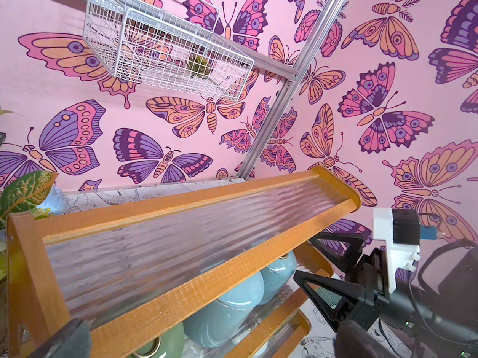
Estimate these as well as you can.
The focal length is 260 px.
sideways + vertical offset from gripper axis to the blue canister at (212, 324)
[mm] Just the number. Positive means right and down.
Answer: [-2, 161]
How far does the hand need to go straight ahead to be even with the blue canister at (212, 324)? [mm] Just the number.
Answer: 125
